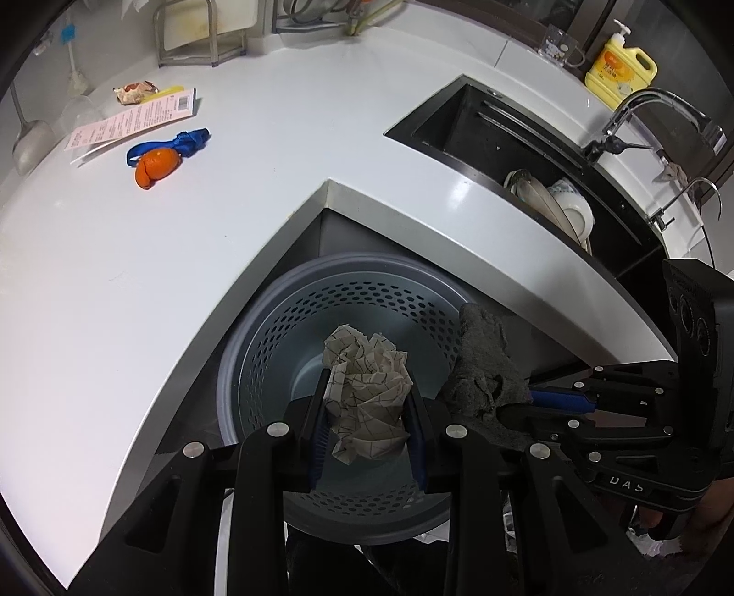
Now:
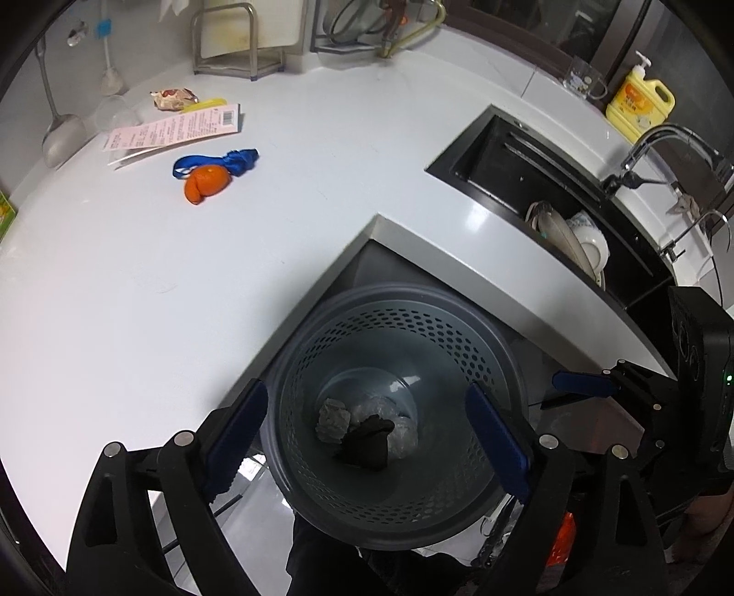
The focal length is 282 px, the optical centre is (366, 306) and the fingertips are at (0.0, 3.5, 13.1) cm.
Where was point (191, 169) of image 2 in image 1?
[142, 155]
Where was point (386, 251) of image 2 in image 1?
[346, 220]
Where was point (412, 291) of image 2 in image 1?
[374, 261]
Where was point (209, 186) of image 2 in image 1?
[158, 170]
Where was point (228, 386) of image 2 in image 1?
[169, 370]
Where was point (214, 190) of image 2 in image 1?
[163, 173]
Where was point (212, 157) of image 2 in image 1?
[164, 142]
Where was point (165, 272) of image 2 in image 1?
[115, 259]
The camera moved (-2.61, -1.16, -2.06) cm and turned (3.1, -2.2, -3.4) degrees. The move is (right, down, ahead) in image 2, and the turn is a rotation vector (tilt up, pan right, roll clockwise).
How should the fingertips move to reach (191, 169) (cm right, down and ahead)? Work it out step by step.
Match in image 1: (142, 155)
Lens distortion: too large to triangulate
Depth by eye: about 21.8 cm
Right of the camera: about -17.7 cm
Down from the camera: about -13.8 cm
From the fingertips = (right, down, depth) - fingertips = (-17.7, -13.8, 21.8) - (0.0, 3.5, 13.1) = (-17.7, -17.3, 8.7) cm
Between the fingers? no
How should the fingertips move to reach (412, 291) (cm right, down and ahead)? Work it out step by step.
Match in image 1: (374, 261)
Lens distortion: small
Without the rotation = (374, 261) rotated by (-3.1, 2.2, 3.4) degrees = (387, 277)
Disparity in x = 387 - 412 = -25 px
Pixels from centre = 387 - 366 = 21 px
Depth = (focal length * move right - pixels from centre * move ahead) / disparity = (282 * (-2.61) - 21 * (-2.06)) / (-25) = (-736.02 - (-43.26)) / (-25) = -692.76 / (-25) = 27.7 cm
Right of the camera = (x - centre x) * depth / focal length = (412 - 366) * 27.7 / 282 = 4.5 cm
Down from the camera = (y - centre y) * depth / focal length = (291 - 306) * 27.7 / 282 = -1.5 cm
From the fingertips = (right, down, depth) - fingertips = (4.5, -1.5, 27.7) - (0.0, 3.5, 13.1) = (4.5, -5.0, 14.6) cm
Between the fingers? no
